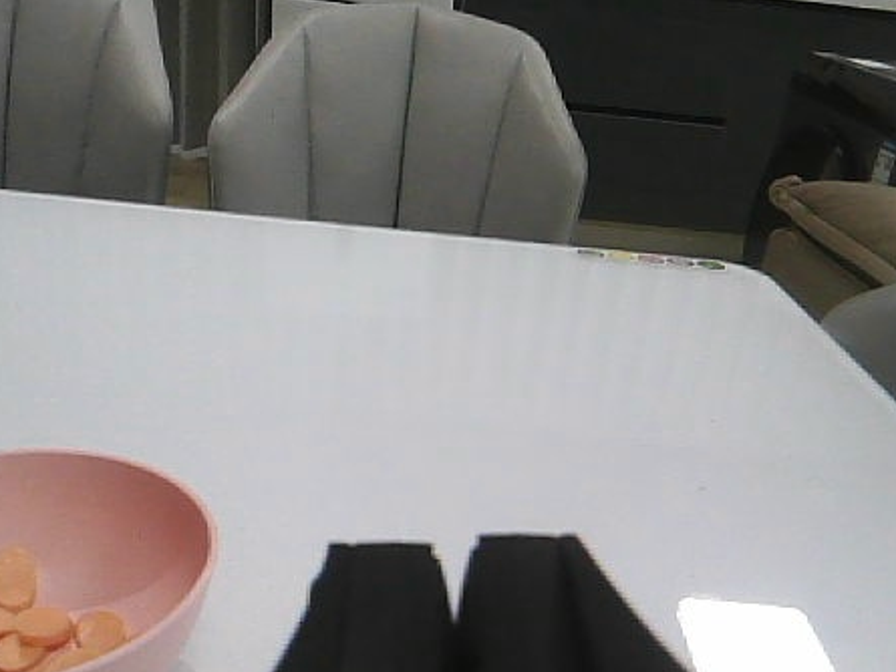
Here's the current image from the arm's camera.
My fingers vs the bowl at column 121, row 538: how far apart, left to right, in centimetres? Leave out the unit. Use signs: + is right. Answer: -12.7
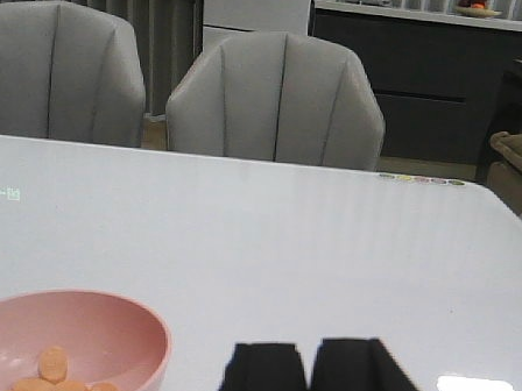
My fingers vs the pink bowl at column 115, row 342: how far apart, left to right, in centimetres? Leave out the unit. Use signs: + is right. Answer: -12.7
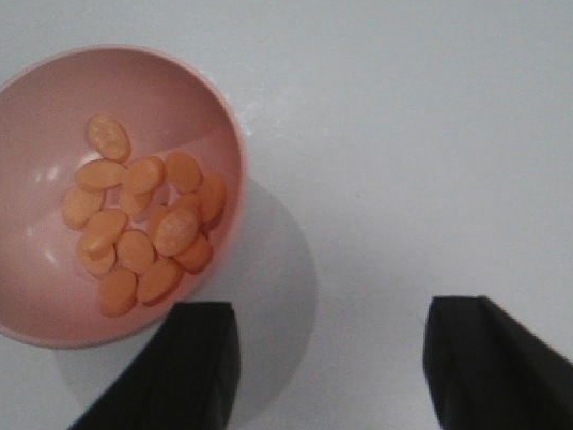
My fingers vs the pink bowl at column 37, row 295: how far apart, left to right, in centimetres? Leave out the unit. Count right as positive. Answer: -13.3
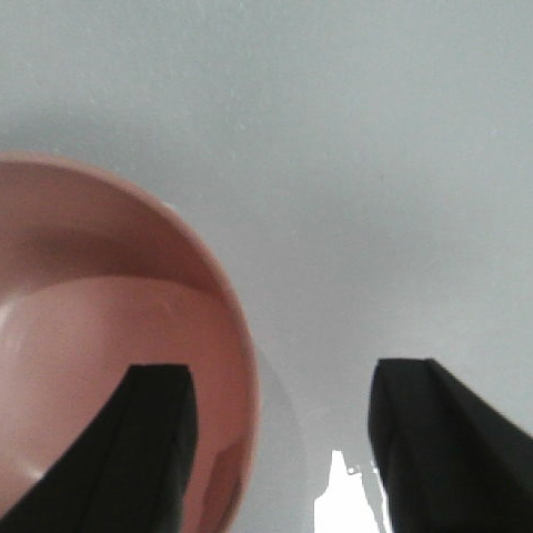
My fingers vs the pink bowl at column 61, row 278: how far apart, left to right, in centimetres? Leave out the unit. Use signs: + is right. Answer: -7.3
